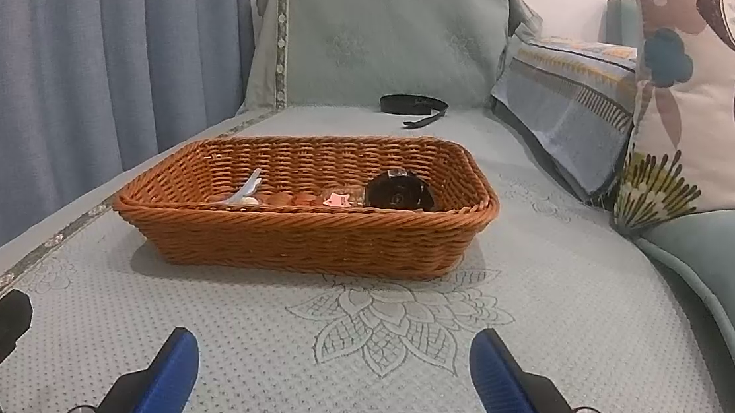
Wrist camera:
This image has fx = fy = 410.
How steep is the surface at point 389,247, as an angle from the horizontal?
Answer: ~65 deg.
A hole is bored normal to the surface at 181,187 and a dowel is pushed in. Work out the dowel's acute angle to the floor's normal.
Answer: ~74 deg.
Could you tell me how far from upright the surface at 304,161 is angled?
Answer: ~24 deg.
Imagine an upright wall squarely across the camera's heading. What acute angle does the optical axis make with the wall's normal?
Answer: ~22 deg.
